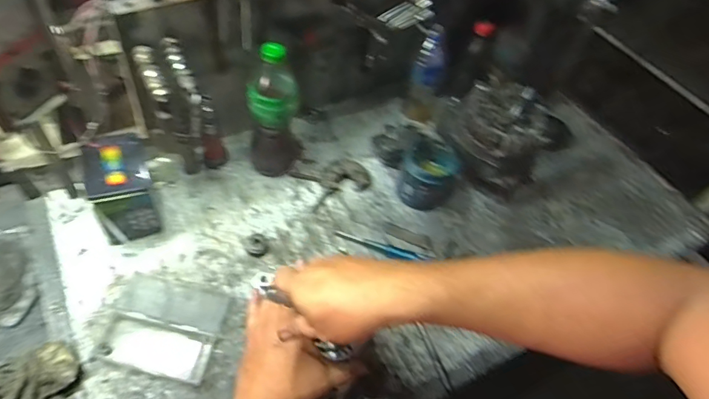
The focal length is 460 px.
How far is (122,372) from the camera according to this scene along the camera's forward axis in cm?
64.3

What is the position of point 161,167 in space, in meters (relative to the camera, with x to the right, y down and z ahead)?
(-0.363, -0.060, 0.830)

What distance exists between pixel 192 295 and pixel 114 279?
0.132 m

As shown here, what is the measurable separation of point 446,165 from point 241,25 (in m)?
0.446

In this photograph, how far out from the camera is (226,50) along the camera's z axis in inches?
28.37

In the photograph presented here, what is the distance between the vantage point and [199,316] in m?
0.689

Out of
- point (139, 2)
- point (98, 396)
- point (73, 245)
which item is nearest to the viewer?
point (139, 2)

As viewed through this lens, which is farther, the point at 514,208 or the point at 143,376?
the point at 514,208

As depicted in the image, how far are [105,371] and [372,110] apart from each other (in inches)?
28.15

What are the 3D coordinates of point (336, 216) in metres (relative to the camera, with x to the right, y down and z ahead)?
(-0.035, 0.030, 0.850)

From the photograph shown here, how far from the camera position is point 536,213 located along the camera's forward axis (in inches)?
36.72

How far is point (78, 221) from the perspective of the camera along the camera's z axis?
759mm

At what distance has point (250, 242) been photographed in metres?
0.784

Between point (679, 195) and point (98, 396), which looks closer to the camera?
point (98, 396)

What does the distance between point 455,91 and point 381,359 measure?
2.063 feet

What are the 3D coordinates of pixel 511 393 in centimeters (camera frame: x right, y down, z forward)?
(49.8, 62.0, 158.9)

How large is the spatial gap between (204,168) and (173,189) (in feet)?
0.238

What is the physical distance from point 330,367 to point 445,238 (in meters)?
0.383

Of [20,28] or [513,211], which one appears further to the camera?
[513,211]

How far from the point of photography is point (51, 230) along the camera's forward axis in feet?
2.451

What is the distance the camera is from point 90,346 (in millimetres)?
652

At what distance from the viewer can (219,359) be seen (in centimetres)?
67.6

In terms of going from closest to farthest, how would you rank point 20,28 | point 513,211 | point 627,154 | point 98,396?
point 20,28
point 98,396
point 513,211
point 627,154
